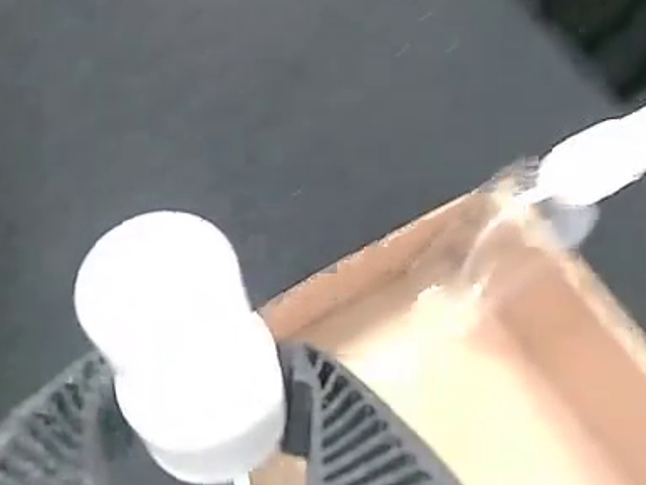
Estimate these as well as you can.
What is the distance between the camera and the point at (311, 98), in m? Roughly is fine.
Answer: 0.40 meters
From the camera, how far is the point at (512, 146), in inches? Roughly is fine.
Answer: 17 inches
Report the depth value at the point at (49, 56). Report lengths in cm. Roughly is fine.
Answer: 36 centimeters
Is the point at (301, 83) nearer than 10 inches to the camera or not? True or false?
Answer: False
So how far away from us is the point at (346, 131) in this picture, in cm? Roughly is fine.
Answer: 40 centimeters
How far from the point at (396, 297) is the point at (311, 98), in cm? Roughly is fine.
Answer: 12 centimeters
